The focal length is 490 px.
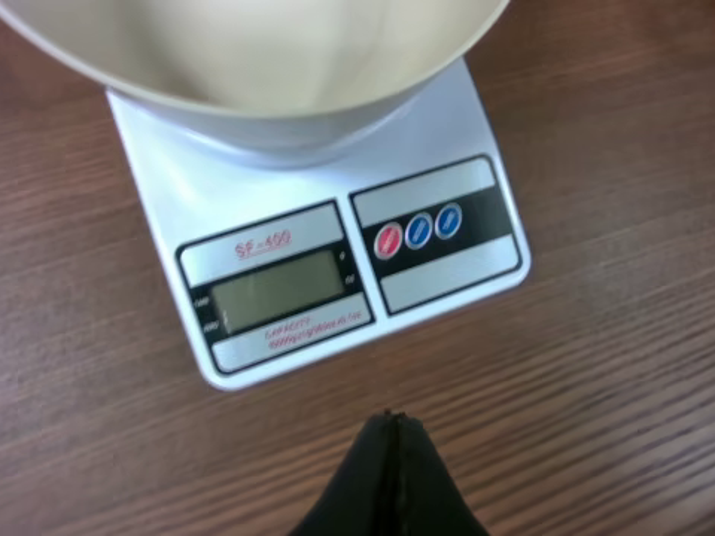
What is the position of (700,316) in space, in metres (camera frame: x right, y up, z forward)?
(0.184, -0.026, 0.241)

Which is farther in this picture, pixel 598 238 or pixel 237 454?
pixel 598 238

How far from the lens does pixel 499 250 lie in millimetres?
214

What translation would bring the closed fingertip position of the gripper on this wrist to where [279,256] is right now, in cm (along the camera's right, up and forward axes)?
(-3.9, 3.9, 10.7)

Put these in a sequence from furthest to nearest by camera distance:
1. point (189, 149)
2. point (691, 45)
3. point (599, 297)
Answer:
1. point (691, 45)
2. point (599, 297)
3. point (189, 149)

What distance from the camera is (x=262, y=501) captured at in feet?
0.690

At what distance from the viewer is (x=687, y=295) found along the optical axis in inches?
9.51

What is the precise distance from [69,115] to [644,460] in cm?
31.6

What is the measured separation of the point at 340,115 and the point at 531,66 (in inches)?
6.46

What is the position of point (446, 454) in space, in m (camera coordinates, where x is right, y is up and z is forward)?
(0.041, -0.086, 0.220)

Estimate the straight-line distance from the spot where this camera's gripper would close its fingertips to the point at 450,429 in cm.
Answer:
13.8

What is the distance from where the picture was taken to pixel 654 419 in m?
0.232

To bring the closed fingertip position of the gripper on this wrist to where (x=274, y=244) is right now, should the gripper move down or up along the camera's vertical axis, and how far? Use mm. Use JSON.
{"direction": "up", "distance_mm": 43}

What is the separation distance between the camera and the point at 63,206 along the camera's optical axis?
217 millimetres

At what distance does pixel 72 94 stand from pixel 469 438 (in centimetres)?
23.6

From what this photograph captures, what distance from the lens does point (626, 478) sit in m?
0.227

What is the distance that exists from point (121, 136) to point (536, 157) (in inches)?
7.77

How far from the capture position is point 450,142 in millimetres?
213

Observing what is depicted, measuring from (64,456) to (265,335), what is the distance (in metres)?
0.095

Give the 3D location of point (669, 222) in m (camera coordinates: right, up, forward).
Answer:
(0.169, 0.025, 0.246)

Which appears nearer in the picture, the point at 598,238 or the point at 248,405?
the point at 248,405

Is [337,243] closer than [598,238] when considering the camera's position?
Yes

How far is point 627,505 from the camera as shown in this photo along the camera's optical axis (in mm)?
226

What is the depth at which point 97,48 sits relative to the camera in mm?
164

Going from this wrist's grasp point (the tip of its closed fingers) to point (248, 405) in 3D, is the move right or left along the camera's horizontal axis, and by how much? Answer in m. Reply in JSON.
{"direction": "left", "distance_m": 0.055}

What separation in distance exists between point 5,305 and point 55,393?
4.2 cm

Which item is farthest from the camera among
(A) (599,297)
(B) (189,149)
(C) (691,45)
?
(C) (691,45)
